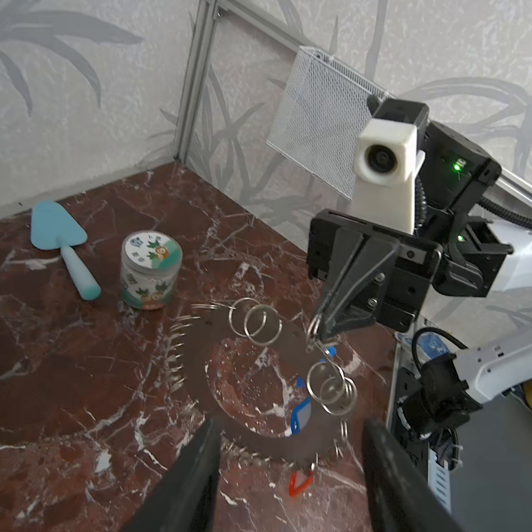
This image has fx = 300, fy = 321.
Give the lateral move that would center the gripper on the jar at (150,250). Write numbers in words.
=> Eight inches left
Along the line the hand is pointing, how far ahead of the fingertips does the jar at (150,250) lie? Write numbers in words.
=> Fourteen inches
